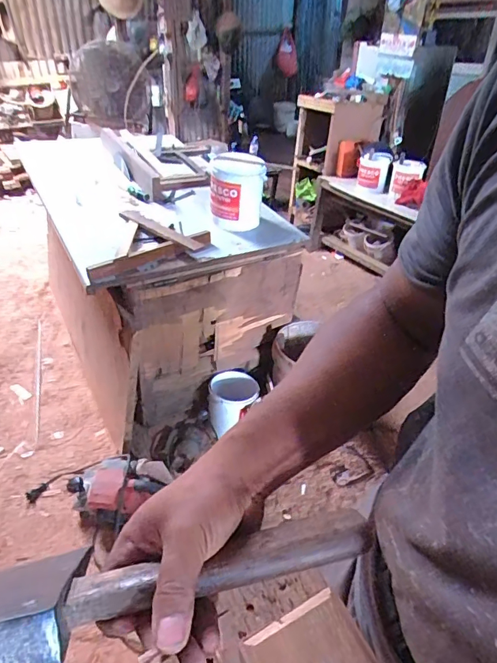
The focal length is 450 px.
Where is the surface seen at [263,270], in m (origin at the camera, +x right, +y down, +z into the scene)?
(0.048, -0.194, 1.408)

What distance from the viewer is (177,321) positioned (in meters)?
1.341

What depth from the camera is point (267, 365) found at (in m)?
1.754

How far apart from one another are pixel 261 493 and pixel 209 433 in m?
1.292

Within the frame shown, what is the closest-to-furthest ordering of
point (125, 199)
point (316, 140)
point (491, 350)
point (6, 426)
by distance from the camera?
point (491, 350) < point (125, 199) < point (6, 426) < point (316, 140)

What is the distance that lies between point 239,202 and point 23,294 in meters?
1.343

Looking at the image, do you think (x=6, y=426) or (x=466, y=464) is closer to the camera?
(x=466, y=464)

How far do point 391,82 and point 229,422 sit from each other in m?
1.857

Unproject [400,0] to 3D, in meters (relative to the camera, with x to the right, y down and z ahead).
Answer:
(0.680, -1.480, 1.999)

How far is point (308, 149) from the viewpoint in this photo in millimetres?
2614

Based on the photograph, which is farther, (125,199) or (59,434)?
(59,434)

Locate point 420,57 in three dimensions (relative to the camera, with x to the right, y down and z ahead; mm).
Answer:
(823, -1312, 2142)

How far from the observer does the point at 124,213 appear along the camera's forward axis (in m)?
1.407

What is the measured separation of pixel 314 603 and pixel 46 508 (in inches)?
50.43

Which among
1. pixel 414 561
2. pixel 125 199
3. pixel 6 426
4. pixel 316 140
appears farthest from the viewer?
pixel 316 140

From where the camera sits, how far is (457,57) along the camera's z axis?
2337 millimetres

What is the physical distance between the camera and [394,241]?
97.56 inches

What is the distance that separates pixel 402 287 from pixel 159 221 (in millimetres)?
1109

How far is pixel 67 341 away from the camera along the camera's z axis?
2.023 metres

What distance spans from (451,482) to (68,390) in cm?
179.4

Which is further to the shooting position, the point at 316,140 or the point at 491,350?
the point at 316,140

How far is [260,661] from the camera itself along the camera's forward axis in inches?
14.87

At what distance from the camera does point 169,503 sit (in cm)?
31.6
